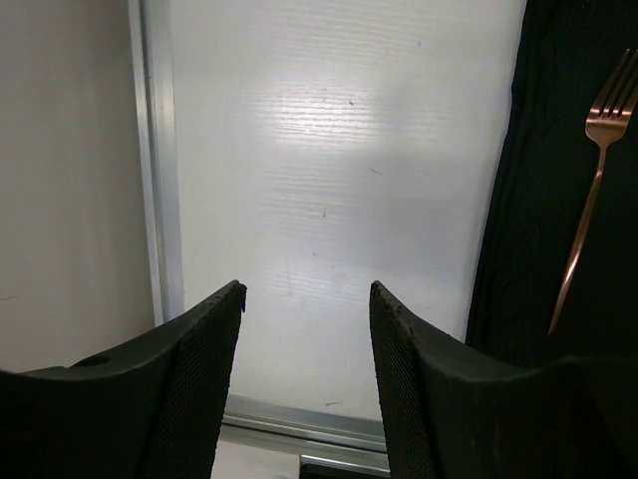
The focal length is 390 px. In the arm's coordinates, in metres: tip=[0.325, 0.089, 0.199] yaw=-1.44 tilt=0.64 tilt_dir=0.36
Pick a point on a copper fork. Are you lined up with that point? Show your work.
Copper fork: pixel (612, 109)
Going straight down, the gripper lands at: (350, 205)
Gap right in the picture: about 0.180 m
Gap up in the picture: about 0.076 m
Picture right, in the arm's axes = (cos(yaw), sin(yaw)) = (cos(-1.44), sin(-1.44)) = (0.130, -0.991)
Picture up, in the arm's axes = (-sin(yaw), cos(yaw)) = (0.991, 0.130)
Move = gap right * picture right + gap up * picture up = 0.180 * (0.130, -0.991) + 0.076 * (0.991, 0.130) = (0.099, -0.168) m
Target = tip + move = (0.325, 0.089) + (0.099, -0.168) = (0.424, -0.079) m
Distance to move = sqrt(0.099^2 + (-0.168)^2) = 0.195 m
Lined up (within 0.02 m)? 0.195 >= 0.02, so no
